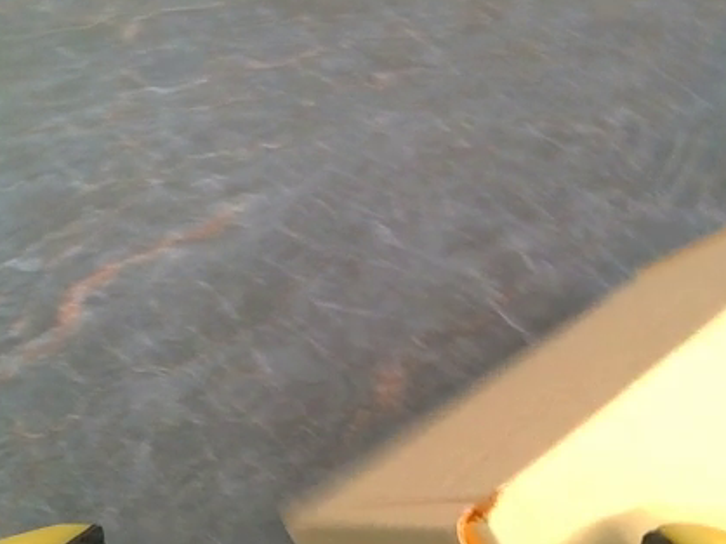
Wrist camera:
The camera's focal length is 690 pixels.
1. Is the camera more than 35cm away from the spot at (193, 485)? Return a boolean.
false
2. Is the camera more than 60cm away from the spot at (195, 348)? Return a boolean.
false
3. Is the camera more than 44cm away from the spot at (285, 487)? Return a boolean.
false
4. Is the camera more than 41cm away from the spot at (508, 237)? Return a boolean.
false
